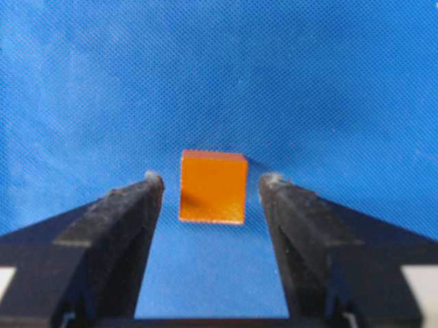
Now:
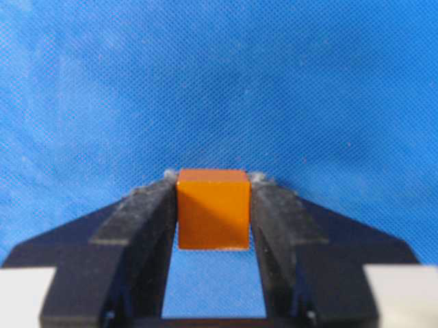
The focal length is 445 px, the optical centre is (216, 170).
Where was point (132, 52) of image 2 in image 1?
[135, 46]
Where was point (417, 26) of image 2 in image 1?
[396, 21]
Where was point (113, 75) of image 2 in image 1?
[118, 67]
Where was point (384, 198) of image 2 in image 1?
[367, 180]
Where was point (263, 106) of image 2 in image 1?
[255, 95]
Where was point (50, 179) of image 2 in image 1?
[60, 162]
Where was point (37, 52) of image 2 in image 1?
[49, 46]
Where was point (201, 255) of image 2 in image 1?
[199, 233]
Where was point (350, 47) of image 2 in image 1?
[334, 41]
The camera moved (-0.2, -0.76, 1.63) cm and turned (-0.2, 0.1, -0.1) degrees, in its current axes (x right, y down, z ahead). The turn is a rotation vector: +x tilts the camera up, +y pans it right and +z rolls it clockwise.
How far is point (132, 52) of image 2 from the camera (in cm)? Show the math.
Same point in image 1: (135, 46)
Lens distortion: small
Corrected for the turn = (135, 46) rotated by (0.2, -0.1, 0.1) degrees = (134, 44)
Shift in y = 44 - 52 = -8 px, too small to triangulate
Depth ≈ 17.0 cm
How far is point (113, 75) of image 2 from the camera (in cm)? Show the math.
Same point in image 1: (118, 67)
Lens distortion: small
Corrected for the turn = (118, 67) rotated by (0.2, -0.1, 0.1) degrees = (117, 65)
Shift in y = 65 - 75 = -10 px
Pixels from centre = 65 - 170 = -105 px
Depth = (focal length × move down - pixels from centre × move ahead) / shift = (445 × (-0.76) - (-105) × 1.63) / (-10) = (-338.2 - (-171.15)) / (-10) = -167.05 / (-10) = 16.7 cm
